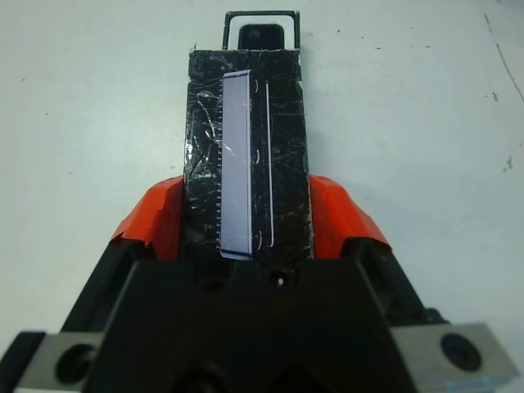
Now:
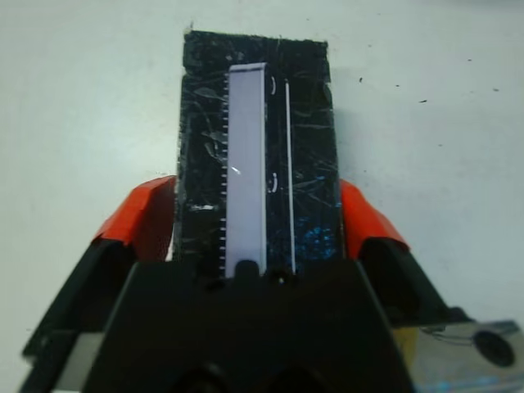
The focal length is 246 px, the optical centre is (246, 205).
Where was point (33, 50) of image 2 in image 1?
out of view
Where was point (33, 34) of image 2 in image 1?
out of view
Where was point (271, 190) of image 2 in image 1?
moved
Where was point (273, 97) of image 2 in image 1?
moved
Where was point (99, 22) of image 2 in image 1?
out of view
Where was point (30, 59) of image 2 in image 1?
out of view
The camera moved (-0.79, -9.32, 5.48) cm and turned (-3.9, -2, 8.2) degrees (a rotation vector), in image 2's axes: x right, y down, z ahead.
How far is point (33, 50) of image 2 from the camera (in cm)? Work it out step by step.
Match in image 1: out of view, so can't triangulate
Depth ≈ 15.5 cm
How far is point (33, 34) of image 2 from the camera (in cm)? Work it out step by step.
Match in image 1: out of view, so can't triangulate
Depth ≈ 15.7 cm
